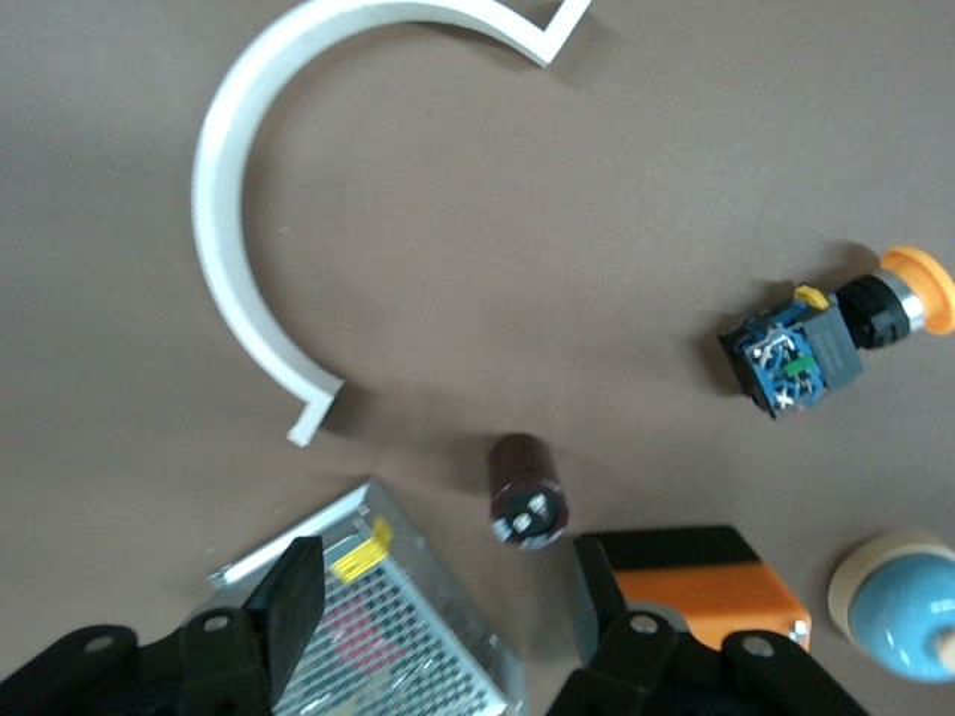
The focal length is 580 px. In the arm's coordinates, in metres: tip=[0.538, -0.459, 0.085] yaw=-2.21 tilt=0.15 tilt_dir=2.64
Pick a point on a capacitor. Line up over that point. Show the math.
Capacitor: pixel (528, 500)
Going straight down, the gripper lands at: (454, 456)
Offset right in the image ≈ 0.029 m
Offset up in the image ≈ 0.003 m
Image right, in the arm's axes = (cos(yaw), sin(yaw)) = (cos(-2.21), sin(-2.21)) = (-0.597, -0.803)
Image up, in the arm's axes = (-sin(yaw), cos(yaw)) = (0.803, -0.597)
Move = offset right · image right + offset up · image up = 0.029 · (-0.597, -0.803) + 0.003 · (0.803, -0.597) = (-0.015, -0.025) m
Goal = tip + move = (0.538, -0.459) + (-0.015, -0.025) = (0.523, -0.484) m
Distance to move = √((-0.015)² + (-0.025)²) = 0.029 m
Lined up already (within 0.02 m)? 0.029 ≥ 0.02, so no
